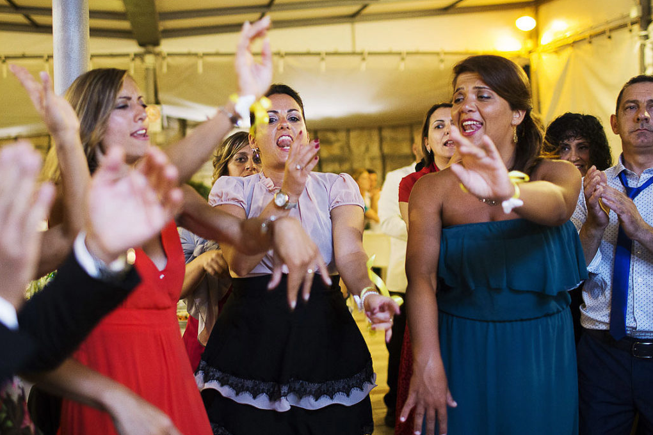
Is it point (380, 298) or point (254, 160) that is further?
point (254, 160)

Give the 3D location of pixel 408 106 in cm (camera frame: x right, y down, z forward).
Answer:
(112, -152, 808)

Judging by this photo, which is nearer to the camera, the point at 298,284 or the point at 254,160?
the point at 298,284

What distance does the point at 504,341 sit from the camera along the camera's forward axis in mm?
1891

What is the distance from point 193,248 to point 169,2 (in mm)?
4661

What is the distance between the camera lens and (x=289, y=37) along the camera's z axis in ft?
25.9

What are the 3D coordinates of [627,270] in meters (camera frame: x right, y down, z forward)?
(1.13, 0.20, 2.28)

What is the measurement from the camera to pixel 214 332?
2067 millimetres

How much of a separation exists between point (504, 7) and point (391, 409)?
633 cm

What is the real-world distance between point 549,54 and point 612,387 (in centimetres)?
653

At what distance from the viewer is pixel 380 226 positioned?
14.4 ft

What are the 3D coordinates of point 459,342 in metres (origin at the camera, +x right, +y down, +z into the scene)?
(0.43, 0.41, 1.95)

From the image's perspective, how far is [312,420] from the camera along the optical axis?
196 centimetres

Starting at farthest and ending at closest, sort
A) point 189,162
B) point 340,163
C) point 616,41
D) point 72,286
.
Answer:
point 340,163 → point 616,41 → point 189,162 → point 72,286

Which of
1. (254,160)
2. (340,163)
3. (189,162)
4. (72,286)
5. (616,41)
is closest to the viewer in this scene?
(72,286)

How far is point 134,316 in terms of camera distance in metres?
1.54

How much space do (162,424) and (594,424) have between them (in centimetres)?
179

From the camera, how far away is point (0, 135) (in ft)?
24.0

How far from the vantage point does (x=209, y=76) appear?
6917mm

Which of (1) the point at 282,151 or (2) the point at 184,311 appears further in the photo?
(2) the point at 184,311

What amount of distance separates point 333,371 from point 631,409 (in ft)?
3.83

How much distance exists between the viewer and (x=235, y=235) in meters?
1.74

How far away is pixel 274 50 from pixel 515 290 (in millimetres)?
6039
